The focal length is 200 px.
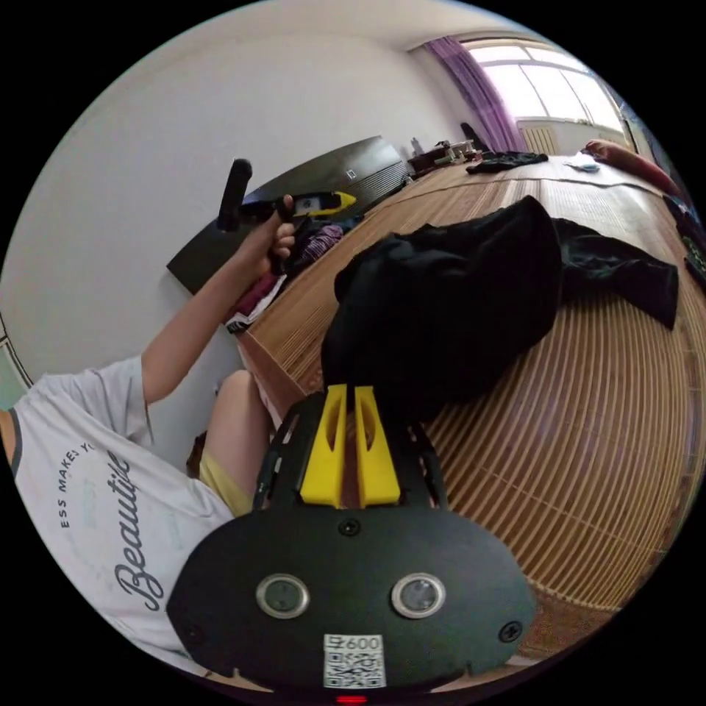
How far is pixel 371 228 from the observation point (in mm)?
948

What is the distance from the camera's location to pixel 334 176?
4.680 ft

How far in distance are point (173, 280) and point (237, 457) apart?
1.463m

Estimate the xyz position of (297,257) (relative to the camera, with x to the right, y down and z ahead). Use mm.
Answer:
(-354, -683, 1227)

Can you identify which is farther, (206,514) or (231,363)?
(231,363)

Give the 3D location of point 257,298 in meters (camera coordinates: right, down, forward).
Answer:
(-0.499, -0.328, 0.994)

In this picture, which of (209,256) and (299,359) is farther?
(209,256)

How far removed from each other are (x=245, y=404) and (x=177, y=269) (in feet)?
4.257

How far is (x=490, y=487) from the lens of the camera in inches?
6.02

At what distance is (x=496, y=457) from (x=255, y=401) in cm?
63.4

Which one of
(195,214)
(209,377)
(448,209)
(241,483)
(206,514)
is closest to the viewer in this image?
(206,514)

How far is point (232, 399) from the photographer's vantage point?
576 mm

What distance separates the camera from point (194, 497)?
0.367 m

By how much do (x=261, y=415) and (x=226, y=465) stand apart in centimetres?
19.5

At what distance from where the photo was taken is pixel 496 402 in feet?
0.656

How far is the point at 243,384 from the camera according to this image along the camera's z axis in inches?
24.28

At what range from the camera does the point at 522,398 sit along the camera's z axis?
0.183 m

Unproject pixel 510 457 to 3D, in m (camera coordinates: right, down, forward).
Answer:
(0.161, 0.098, 0.158)

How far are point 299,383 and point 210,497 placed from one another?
392mm

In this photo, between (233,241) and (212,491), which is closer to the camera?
(212,491)

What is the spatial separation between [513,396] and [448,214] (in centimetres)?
69.9

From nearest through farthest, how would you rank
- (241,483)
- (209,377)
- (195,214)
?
(241,483) < (195,214) < (209,377)

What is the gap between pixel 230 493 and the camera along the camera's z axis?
41.8 centimetres
